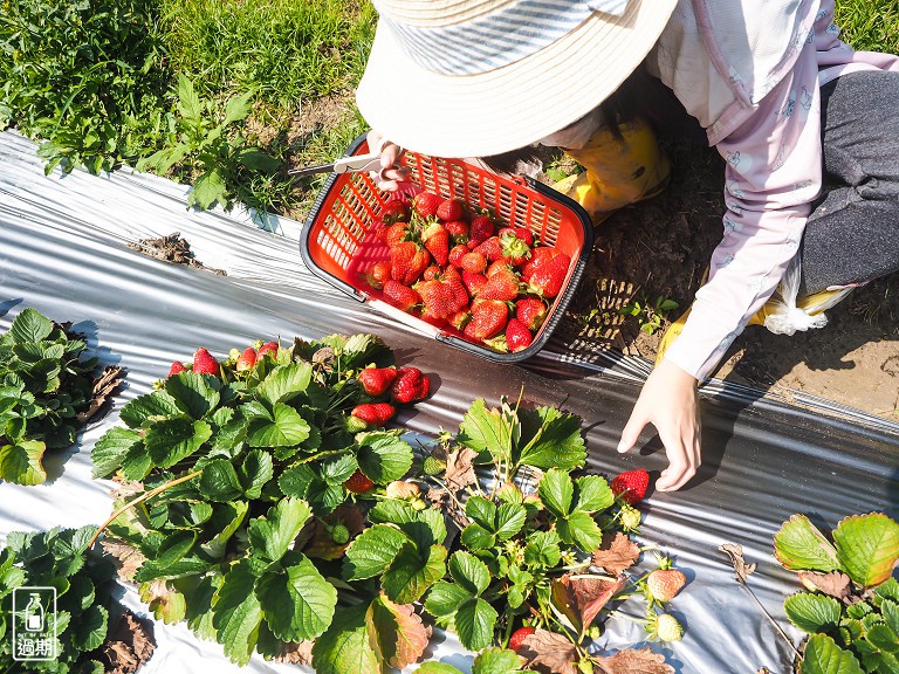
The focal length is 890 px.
**Question:** Give me the range from the camera to pixel (x=549, y=554).
**Answer:** 70.4 centimeters

**Question:** What is the distance between the red plastic basket at (x=445, y=178) and pixel (x=454, y=565), measured point to point?
**Answer:** 46.8 centimeters

**Question:** Work out how far pixel (x=560, y=432) is from the camera's viewpoint.
**Answer:** 77.7 centimeters

**Question:** please estimate depth for the red plastic basket at (x=445, y=178)
**Answer:** 99.9 centimeters

